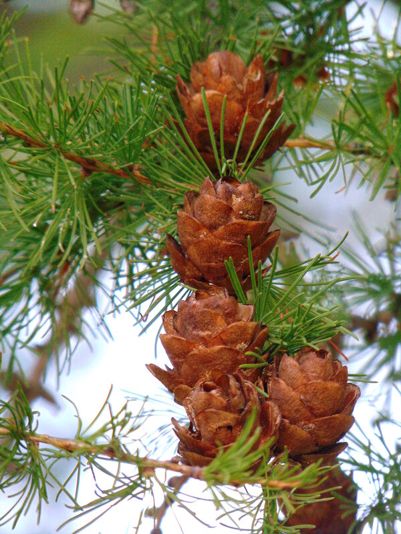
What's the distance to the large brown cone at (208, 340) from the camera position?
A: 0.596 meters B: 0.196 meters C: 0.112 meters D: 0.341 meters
B
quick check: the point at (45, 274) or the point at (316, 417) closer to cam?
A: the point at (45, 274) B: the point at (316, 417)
B
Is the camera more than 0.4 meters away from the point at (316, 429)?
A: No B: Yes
A
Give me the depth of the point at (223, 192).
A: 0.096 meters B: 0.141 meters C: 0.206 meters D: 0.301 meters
C
